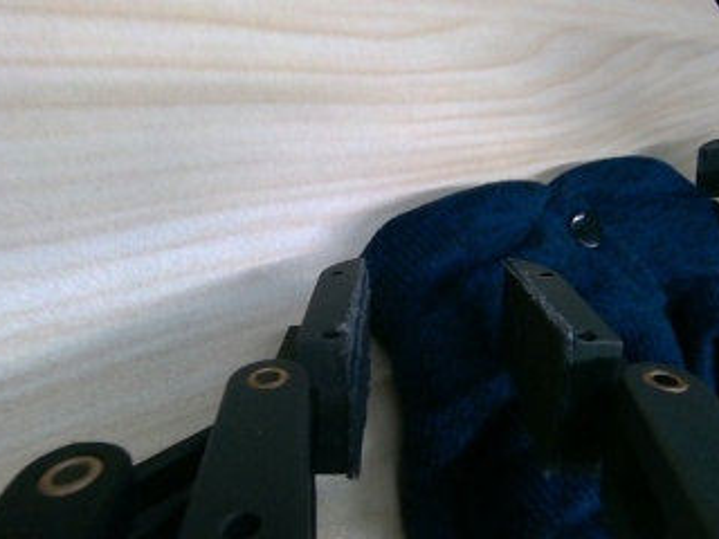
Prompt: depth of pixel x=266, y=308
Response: around 11.5 centimeters

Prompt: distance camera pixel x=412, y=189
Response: around 14.8 centimeters

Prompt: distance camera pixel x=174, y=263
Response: around 11.0 centimeters

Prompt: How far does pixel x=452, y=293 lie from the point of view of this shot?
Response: around 10.8 centimeters

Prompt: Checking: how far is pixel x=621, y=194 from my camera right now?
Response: around 16.9 centimeters

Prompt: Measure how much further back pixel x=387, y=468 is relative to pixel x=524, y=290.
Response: around 2.4 centimeters

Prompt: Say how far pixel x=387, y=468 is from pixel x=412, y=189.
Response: around 8.0 centimeters

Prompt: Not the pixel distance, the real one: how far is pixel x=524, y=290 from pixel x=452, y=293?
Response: around 2.3 centimeters

